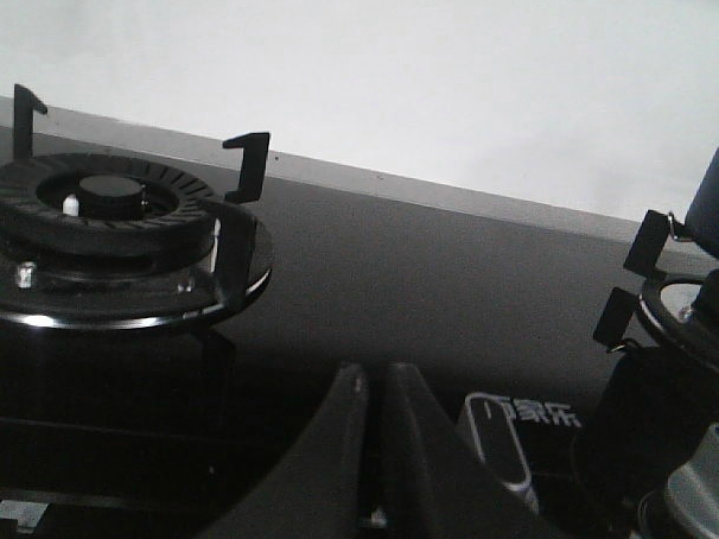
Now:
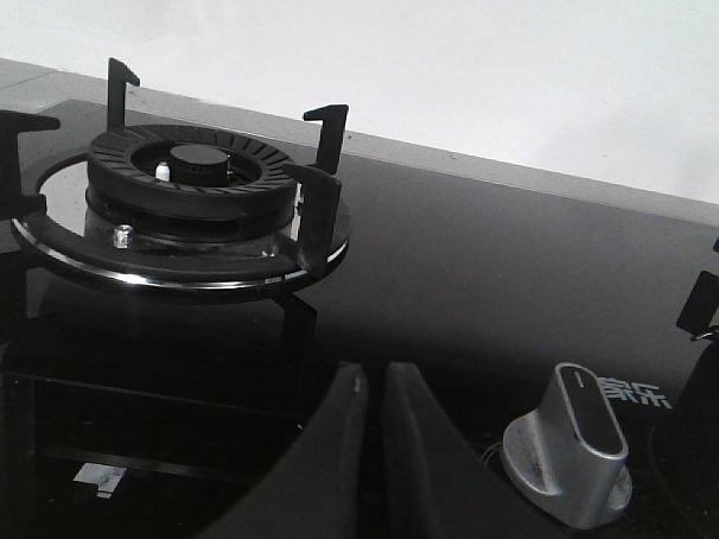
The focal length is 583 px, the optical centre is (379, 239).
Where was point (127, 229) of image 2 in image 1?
[31, 267]
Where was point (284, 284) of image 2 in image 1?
[200, 320]
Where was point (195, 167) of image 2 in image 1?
[106, 200]
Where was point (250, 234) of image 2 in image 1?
[166, 268]
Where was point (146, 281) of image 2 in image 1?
[51, 323]
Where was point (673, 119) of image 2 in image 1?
[586, 140]
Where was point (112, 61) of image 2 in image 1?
[17, 87]
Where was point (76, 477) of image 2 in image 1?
out of view
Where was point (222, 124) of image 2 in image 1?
[141, 147]
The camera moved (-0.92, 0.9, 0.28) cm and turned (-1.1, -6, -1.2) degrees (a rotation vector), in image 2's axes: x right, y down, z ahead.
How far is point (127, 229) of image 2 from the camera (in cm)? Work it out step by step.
Same point in image 1: (31, 267)
Lens distortion: small
With the camera's turn undone = (31, 267) rotated by (1.1, 6, 1.2) degrees = (109, 248)
Disparity in y = 248 - 229 = 19 px
Pixels from centre = 248 - 239 = 9 px
Depth = (focal length × move down - pixels from centre × move ahead) / disparity = (583 × 0.9 - 9 × 0.28) / 19 = (524.7 - 2.52) / 19 = 522.18 / 19 = 27.5 cm
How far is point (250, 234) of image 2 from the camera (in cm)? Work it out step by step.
Same point in image 1: (166, 268)
Lens distortion: small
With the camera's turn undone = (166, 268) rotated by (1.1, 6, 1.2) degrees = (233, 252)
Disparity in y = 252 - 234 = 18 px
Pixels from centre = 252 - 239 = 13 px
Depth = (focal length × move down - pixels from centre × move ahead) / disparity = (583 × 0.9 - 13 × 0.28) / 18 = (524.7 - 3.64) / 18 = 521.06 / 18 = 28.9 cm
